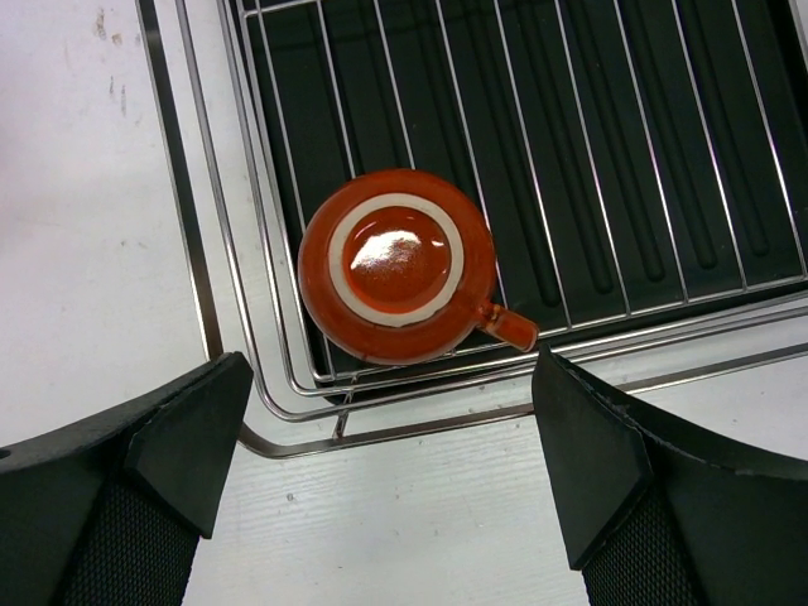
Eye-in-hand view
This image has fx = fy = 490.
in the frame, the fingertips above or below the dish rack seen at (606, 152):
below
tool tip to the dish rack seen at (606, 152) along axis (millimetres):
164
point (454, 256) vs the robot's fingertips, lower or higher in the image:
higher
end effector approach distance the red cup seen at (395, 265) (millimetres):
52
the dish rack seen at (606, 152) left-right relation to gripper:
right
